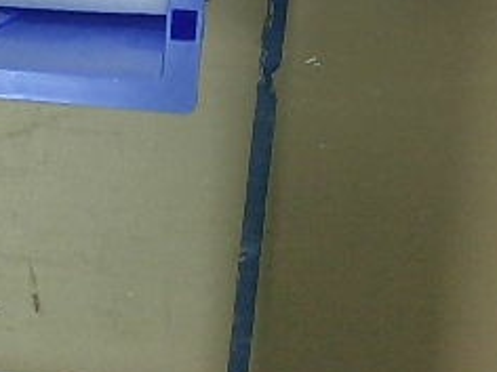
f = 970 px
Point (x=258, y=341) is 0.0 cm above the tabletop.
